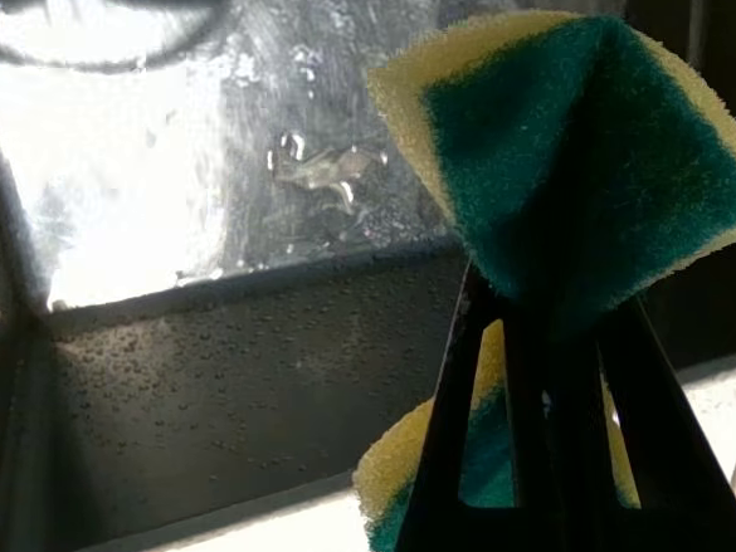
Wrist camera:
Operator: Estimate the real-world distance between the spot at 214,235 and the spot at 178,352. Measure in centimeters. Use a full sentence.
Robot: The Euclidean distance from the spot at 214,235 to the spot at 178,352 measures 8.4cm.
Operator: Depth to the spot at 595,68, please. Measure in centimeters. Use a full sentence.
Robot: The spot at 595,68 is at a depth of 9.5cm.
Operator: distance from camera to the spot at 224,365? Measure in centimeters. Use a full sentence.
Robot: The estimated depth of the spot at 224,365 from the camera is 45.0cm.
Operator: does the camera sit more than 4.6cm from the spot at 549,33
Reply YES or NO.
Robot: YES
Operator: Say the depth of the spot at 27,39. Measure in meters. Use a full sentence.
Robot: The spot at 27,39 has a depth from the camera of 0.446m.
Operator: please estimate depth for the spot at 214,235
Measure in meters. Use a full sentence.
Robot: The distance between the lens and the spot at 214,235 is 0.513m.
